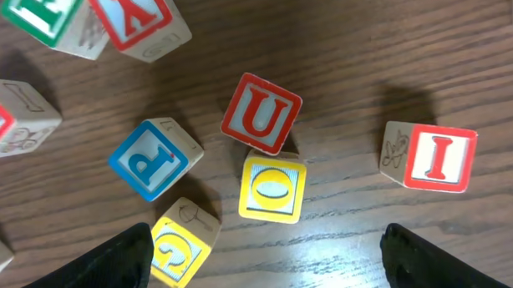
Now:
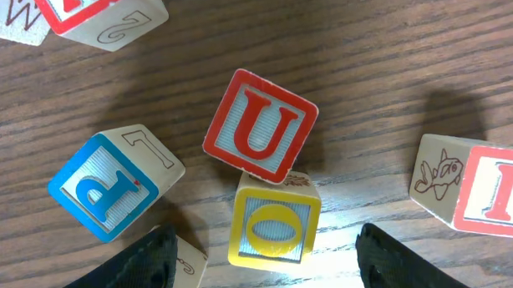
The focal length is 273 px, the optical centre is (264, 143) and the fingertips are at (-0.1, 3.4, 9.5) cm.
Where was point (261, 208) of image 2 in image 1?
[263, 172]
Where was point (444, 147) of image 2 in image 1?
[399, 128]
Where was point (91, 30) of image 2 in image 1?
[141, 48]
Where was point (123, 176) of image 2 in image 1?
[162, 150]
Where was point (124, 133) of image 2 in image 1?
[161, 122]
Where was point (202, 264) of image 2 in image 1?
[217, 227]
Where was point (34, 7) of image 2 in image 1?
[97, 33]
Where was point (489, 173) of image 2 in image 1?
[427, 144]
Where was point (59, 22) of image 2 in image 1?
[121, 43]
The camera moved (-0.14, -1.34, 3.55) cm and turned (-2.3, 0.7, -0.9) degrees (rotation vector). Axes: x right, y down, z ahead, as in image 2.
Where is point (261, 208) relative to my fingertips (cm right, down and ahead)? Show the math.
Match in image 1: (263, 172)
Lens distortion: small
Without the rotation = (263, 172) rotated by (2.3, -0.7, 0.9) degrees = (259, 161)
Parallax in y = 161 − 208 = -47 px
Pixels from centre = 161 − 143 = 18 px
Depth = (focal length × move down − pixels from centre × move ahead) ÷ parallax = (273 × (-1.34) − 18 × 3.55) ÷ (-47) = (-365.82 − 63.9) ÷ (-47) = -429.72 ÷ (-47) = 9.1 cm
Right of the camera = (x − centre x) × depth ÷ focal length = (261 − 264) × 9.1 ÷ 273 = -0.1 cm
Down from the camera = (y − centre y) × depth ÷ focal length = (208 − 143) × 9.1 ÷ 273 = 2.2 cm
Offset = (right, down, depth) − fingertips = (-0.1, 2.2, 9.1) − (-0.1, 3.4, 9.5) = (0.0, -1.2, -0.4) cm
Is that point where the fingertips would close? maybe
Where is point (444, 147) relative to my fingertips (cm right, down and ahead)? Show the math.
Match in image 1: (399, 128)
Lens distortion: small
Without the rotation = (399, 128) rotated by (2.3, -0.7, 0.9) degrees = (396, 119)
Parallax in x = 396 − 444 = -48 px
Pixels from centre = 396 − 264 = 132 px
Depth = (focal length × move right − pixels from centre × move ahead) ÷ parallax = (273 × (-0.14) − 132 × 3.55) ÷ (-48) = (-38.22 − 468.6) ÷ (-48) = -506.82 ÷ (-48) = 10.6 cm
Right of the camera = (x − centre x) × depth ÷ focal length = (444 − 264) × 10.6 ÷ 273 = 7.0 cm
Down from the camera = (y − centre y) × depth ÷ focal length = (147 − 143) × 10.6 ÷ 273 = 0.2 cm
Offset = (right, down, depth) − fingertips = (7.0, 0.2, 10.6) − (-0.1, 3.4, 9.5) = (7.1, -3.2, 1.1) cm
Is that point where the fingertips would close? no
